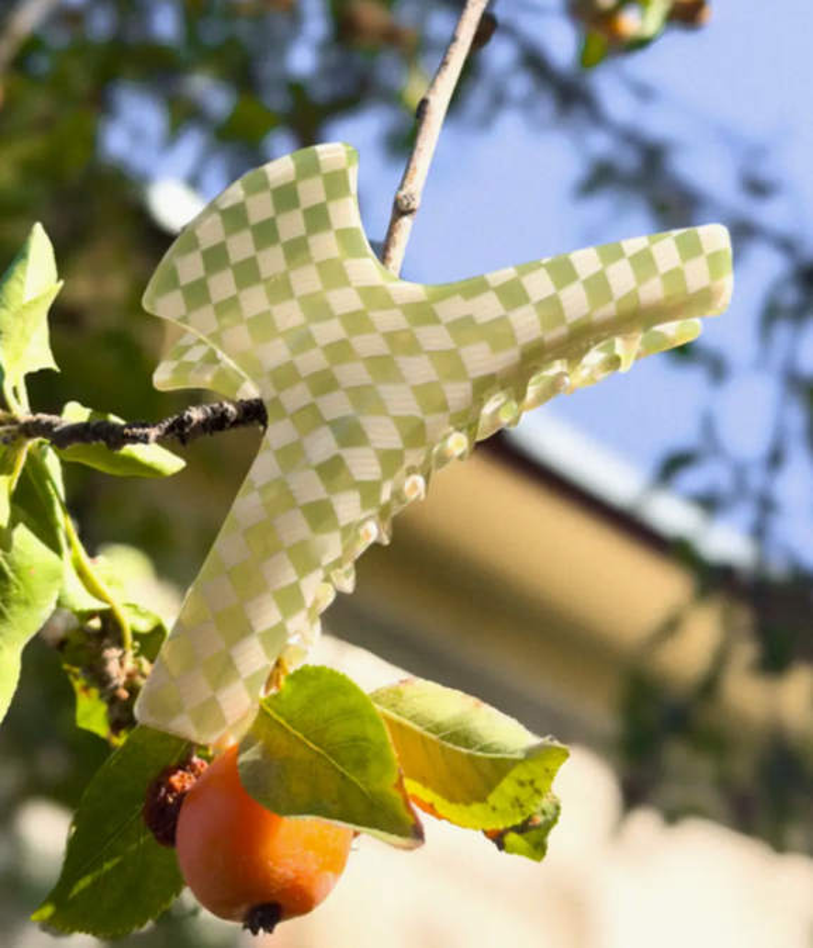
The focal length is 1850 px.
the yellowing leaf at (467, 756) z distance from camera (centimeters)	24.8
the small red fruit at (253, 853) camera depth (centimeters)	24.7
depth of the green leaf at (116, 848) (centimeters)	27.5
range to the green and white checkered clip at (365, 394) (centimeters)	24.0
distance from camera to the point at (509, 767) (centimeters)	24.5
